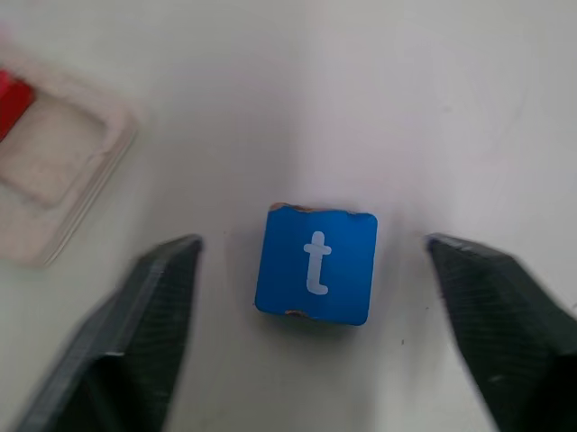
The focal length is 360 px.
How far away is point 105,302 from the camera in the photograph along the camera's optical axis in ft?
0.212

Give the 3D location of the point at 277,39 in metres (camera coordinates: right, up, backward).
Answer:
(-0.002, 0.062, -0.124)

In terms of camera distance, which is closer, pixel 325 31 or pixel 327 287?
pixel 327 287

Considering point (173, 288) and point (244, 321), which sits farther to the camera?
point (244, 321)

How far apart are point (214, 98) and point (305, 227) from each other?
0.192 feet

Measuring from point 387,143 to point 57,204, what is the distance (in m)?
0.110

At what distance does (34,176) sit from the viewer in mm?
117

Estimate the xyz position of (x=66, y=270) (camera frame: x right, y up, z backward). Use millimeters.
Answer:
(-70, -18, -112)

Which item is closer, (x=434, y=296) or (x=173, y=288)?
(x=173, y=288)

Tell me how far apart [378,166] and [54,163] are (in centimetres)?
10.7

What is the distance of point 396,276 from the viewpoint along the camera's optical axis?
10.5cm

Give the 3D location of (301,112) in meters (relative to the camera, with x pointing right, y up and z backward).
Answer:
(0.006, 0.034, -0.118)

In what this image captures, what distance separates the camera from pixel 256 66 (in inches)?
4.84

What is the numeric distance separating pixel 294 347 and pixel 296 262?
2.7 centimetres

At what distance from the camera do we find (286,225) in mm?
97

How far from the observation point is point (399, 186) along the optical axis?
0.362 ft

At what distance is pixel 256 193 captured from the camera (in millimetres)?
114

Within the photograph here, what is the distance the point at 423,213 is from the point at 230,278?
0.204 feet

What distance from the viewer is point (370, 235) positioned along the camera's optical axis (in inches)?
3.74

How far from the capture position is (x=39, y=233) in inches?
4.48
